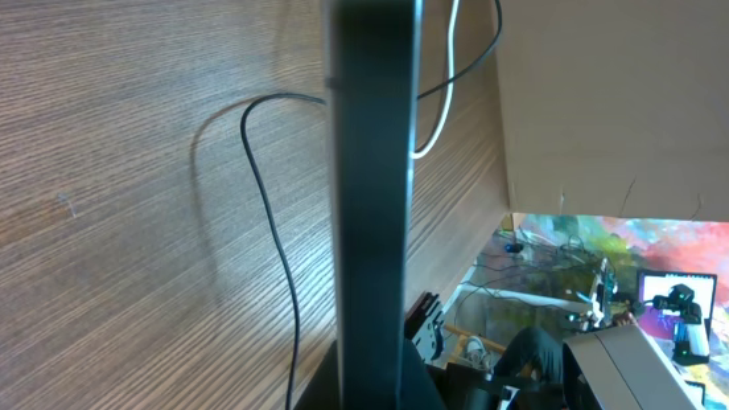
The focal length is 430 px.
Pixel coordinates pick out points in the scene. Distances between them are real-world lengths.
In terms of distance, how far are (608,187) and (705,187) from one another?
0.147 m

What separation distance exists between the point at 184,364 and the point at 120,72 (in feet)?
0.727

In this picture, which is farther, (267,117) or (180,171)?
(267,117)

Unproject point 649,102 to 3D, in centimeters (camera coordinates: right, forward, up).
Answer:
(47.0, 69.4, 16.9)

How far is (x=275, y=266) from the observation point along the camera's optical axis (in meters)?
0.407

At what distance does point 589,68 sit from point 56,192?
0.767 metres

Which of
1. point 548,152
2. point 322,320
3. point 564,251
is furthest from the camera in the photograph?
point 564,251

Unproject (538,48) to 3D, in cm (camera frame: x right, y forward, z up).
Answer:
(30.8, 75.2, 27.7)

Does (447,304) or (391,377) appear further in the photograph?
(447,304)

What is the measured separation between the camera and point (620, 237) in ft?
7.053

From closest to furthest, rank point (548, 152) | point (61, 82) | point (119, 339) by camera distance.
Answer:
point (61, 82) → point (119, 339) → point (548, 152)

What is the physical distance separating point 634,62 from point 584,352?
722 millimetres

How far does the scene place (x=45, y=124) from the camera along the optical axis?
0.844 ft

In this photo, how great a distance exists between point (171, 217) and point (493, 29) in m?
0.680

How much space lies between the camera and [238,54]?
0.360m

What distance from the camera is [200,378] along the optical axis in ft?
1.150

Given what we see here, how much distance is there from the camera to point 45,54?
255 millimetres

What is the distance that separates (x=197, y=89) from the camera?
33.3 cm

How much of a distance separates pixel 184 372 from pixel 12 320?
127 millimetres

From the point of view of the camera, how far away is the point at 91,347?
28.4 cm

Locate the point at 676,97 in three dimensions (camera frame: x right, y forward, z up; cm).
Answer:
(49.9, 67.0, 17.2)

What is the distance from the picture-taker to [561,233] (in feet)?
7.619
